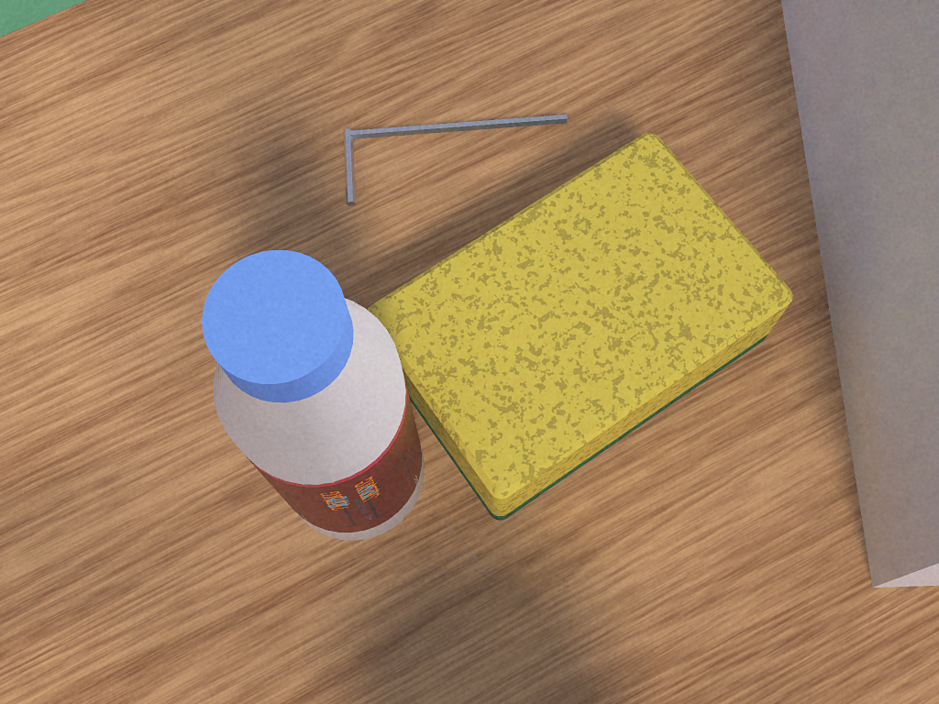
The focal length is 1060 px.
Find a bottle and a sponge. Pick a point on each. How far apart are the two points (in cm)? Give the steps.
Bottle: at (314, 394), depth ≈ 22.8 cm
Sponge: at (578, 322), depth ≈ 32.9 cm
Difference across the image ≈ 7.0 cm
Depth difference = 32.9 − 22.8 = 10.1 cm
Straight-line distance = √(difference across the image² + depth difference²) = √(7.0² + 10.1²) = 12.3 cm
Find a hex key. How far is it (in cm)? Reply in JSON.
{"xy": [428, 129], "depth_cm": 39.2}
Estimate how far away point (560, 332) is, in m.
0.328
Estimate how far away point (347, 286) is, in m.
0.375
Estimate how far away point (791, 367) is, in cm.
36.2
